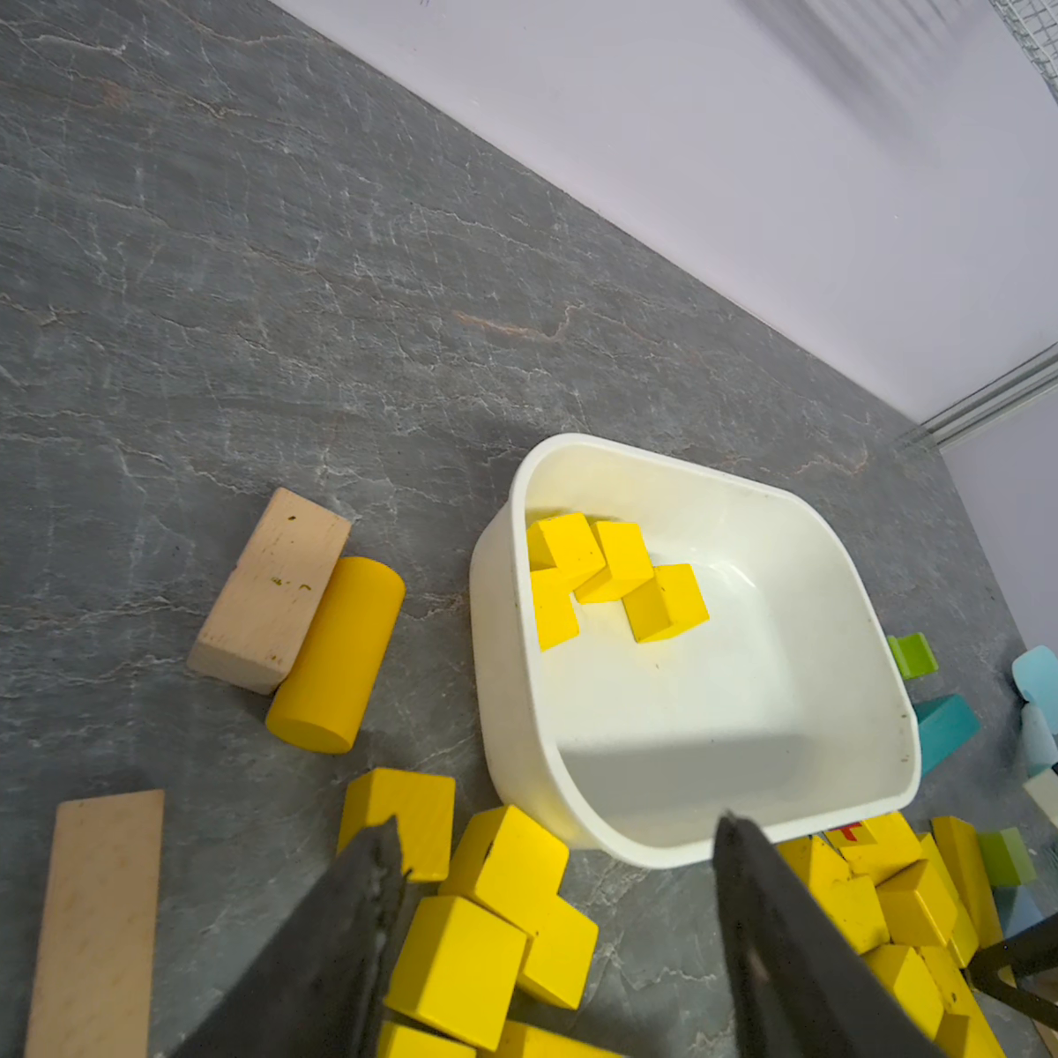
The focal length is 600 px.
<question>What's the yellow cylinder's width? No need to be exact.</question>
<answer>around 0.03 meters</answer>
<question>Pick the nearer of the green block at (1009, 868) and the yellow cylinder.</question>
<answer>the yellow cylinder</answer>
